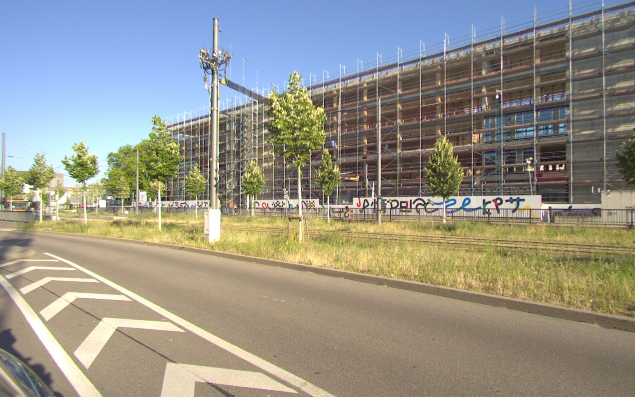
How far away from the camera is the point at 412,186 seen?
156 feet

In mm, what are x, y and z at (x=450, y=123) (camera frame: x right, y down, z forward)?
(16471, -8991, 44786)

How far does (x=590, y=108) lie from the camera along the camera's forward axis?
3589 centimetres

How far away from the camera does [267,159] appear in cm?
6387

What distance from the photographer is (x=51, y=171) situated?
31.8 m

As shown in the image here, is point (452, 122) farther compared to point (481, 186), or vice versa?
point (452, 122)

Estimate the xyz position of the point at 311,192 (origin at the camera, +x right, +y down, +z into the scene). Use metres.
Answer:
(-0.93, -0.91, 56.01)

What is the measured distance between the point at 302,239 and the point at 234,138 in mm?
62431

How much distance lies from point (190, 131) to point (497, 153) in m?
61.4

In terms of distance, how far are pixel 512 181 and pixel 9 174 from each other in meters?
53.9

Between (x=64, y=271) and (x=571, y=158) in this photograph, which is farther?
(x=571, y=158)

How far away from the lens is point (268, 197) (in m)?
64.6

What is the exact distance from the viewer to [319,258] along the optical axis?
27.6 ft

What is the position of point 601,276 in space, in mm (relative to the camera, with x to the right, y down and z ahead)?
(5424, 1450, 6930)

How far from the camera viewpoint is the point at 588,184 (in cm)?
3616

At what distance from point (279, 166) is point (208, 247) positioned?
5181 cm

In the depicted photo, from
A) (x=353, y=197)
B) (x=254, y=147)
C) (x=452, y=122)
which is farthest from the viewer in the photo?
(x=254, y=147)

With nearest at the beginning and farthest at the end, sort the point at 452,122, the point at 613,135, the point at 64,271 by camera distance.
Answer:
1. the point at 64,271
2. the point at 613,135
3. the point at 452,122

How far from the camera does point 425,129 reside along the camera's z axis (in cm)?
4774

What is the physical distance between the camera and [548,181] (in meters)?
36.9

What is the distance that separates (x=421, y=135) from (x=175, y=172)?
40.3 metres

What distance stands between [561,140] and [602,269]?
3636 centimetres
